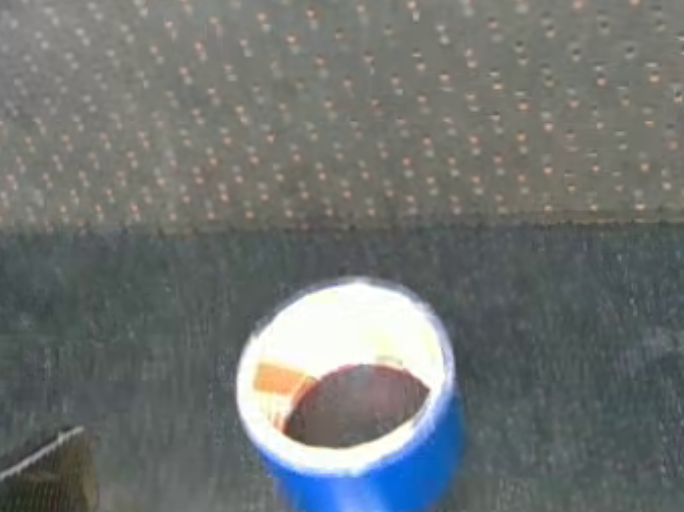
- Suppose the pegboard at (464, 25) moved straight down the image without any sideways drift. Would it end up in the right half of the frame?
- Yes
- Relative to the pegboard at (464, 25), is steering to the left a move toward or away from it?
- Away from
